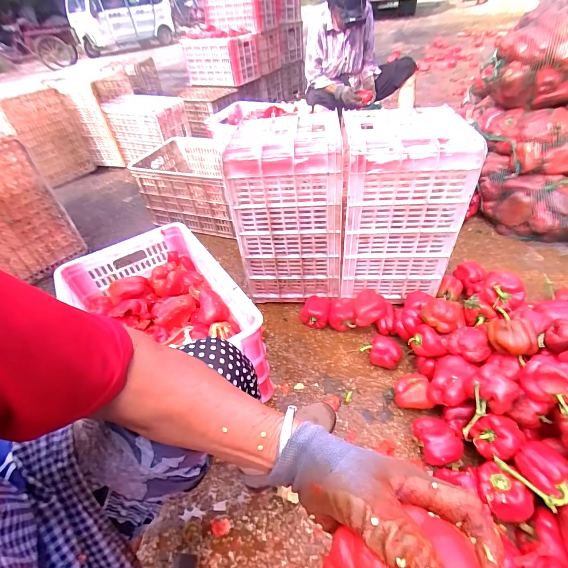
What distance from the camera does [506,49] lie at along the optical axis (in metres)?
1.128

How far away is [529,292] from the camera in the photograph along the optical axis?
996 mm

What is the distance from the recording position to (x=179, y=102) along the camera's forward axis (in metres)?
2.114

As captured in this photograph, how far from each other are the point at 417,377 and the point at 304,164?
0.577 metres

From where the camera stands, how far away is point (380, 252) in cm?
88.1

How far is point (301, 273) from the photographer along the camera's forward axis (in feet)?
3.170

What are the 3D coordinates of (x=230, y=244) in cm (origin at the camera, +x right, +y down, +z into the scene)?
(-24.1, -17.5, 140.4)

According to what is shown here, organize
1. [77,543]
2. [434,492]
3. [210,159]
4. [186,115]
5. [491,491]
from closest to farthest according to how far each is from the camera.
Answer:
[434,492] < [77,543] < [491,491] < [210,159] < [186,115]

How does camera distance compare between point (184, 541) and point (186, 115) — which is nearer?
point (184, 541)

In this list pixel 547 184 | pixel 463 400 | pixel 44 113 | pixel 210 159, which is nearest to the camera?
pixel 463 400

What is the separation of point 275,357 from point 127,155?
1977 mm

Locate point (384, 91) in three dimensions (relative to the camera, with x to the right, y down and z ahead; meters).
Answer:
(0.602, -1.152, 1.879)

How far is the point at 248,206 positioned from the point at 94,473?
25.89 inches

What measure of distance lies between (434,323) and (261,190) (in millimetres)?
545

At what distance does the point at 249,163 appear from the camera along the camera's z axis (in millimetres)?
759

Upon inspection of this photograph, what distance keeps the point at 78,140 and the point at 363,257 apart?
2242 mm

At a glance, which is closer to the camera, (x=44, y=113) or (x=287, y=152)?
(x=287, y=152)

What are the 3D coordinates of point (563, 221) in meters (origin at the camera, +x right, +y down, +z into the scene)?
(0.971, -0.217, 1.089)

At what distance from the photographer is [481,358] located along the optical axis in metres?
0.701

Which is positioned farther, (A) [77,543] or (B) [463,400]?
(B) [463,400]

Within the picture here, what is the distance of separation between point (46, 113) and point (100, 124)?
34.1cm

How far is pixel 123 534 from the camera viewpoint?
358 mm

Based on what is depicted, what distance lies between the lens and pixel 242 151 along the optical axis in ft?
2.535
